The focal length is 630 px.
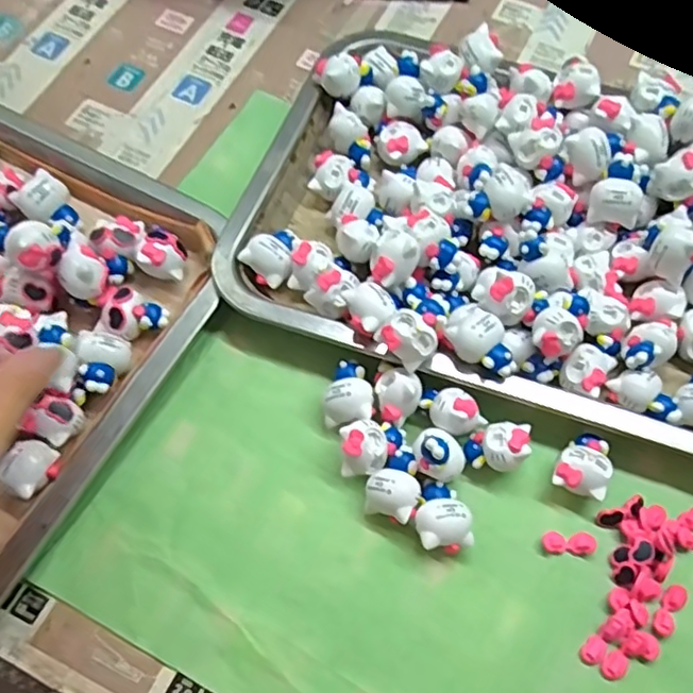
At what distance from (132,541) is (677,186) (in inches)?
12.49

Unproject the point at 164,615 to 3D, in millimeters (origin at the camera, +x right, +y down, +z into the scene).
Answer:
(-81, 121, 275)

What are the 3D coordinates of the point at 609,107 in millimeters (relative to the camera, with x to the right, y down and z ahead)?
(142, -127, 347)

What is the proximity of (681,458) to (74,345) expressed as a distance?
0.981ft

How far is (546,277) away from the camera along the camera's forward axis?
0.31m

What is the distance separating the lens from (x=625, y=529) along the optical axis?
269 mm

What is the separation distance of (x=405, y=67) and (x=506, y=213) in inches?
4.54

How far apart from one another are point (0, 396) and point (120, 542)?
0.286ft

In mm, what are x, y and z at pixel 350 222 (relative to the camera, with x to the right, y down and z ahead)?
(3, -62, 336)

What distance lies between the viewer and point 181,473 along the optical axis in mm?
309

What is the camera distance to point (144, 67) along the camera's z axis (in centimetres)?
44.2

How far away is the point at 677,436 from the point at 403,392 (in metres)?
0.13

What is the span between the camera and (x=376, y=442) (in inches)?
11.23

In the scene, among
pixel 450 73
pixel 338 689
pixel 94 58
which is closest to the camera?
pixel 338 689

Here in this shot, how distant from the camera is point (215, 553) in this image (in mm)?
286

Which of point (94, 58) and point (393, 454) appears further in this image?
point (94, 58)

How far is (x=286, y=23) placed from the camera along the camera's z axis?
1.491ft

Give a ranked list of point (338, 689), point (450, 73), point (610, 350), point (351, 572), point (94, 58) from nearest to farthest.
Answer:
point (338, 689), point (351, 572), point (610, 350), point (450, 73), point (94, 58)

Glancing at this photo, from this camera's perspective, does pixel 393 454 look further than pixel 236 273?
No

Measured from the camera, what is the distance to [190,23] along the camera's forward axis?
0.46 meters

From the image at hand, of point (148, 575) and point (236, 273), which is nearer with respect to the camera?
point (148, 575)

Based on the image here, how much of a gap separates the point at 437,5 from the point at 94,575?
41.2cm

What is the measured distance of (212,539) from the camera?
0.949 feet
